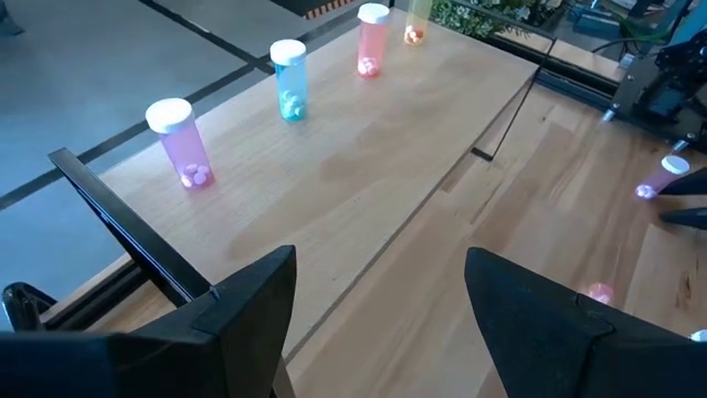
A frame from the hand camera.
left or right: which way should the pink bottle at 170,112 move to be centred horizontally in the shot?
=> Right
Which way along the image's horizontal axis does the pink bottle need to go to meet the white ribbed cap at 373,18? Reply with left or right.
=> Right
Toward the pink bottle: does the white ribbed cap at 373,18 go closer to the camera or farther from the camera?
=> Closer
